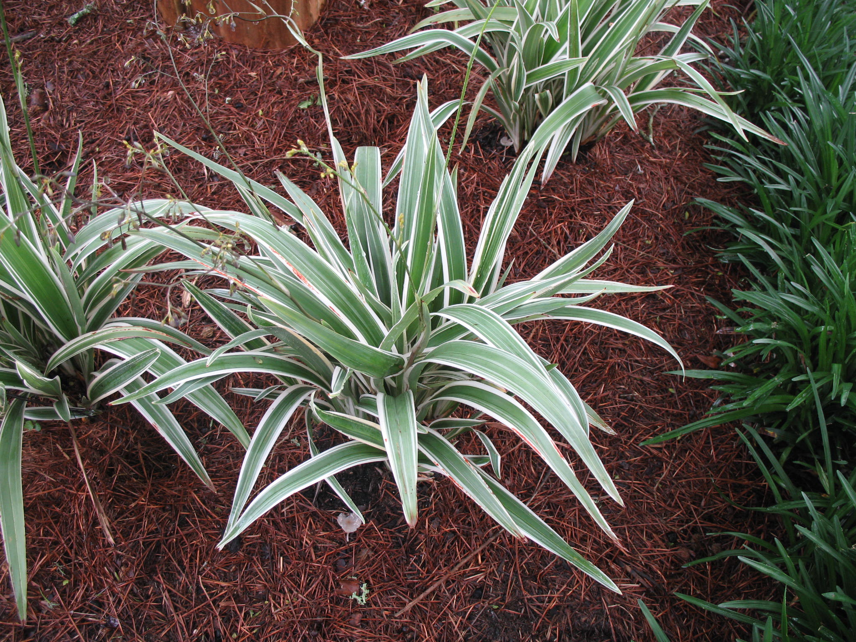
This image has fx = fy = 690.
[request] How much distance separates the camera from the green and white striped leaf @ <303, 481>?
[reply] 80.5 cm
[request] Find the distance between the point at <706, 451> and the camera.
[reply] 119.6 cm
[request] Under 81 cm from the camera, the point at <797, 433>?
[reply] No
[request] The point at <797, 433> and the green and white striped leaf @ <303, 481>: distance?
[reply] 83.0 cm
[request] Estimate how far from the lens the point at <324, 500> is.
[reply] 104.2 cm
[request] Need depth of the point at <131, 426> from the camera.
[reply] 103.1 cm
